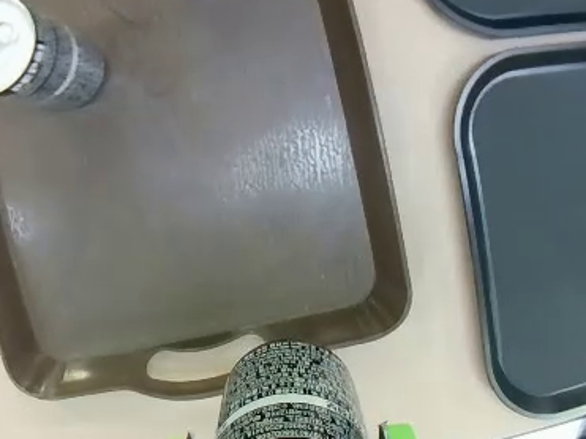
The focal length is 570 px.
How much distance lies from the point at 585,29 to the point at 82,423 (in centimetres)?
47.3

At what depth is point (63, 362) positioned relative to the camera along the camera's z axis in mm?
387

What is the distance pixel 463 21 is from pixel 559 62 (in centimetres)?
7.6

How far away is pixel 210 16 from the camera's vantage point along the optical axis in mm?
358

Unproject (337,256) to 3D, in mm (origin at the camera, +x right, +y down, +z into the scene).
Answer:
(29, 24, 378)

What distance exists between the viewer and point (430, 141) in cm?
37.1

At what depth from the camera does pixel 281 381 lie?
0.16 metres

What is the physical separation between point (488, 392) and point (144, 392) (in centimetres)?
24.8

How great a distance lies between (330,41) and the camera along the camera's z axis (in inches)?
14.16

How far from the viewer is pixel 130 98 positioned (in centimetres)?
36.5

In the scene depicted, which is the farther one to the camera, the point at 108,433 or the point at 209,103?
the point at 108,433

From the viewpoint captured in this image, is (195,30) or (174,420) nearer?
(195,30)

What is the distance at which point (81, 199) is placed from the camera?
1.226ft

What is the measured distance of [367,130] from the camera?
14.19 inches

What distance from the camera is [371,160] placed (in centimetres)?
36.3

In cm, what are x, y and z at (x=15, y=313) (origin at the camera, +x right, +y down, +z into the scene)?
(-20.1, 6.4, 37.7)

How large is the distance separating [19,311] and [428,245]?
294mm

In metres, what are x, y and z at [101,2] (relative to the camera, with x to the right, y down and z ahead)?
(-0.127, -0.150, 0.356)

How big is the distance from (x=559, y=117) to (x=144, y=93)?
0.924ft

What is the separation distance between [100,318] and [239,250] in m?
0.11
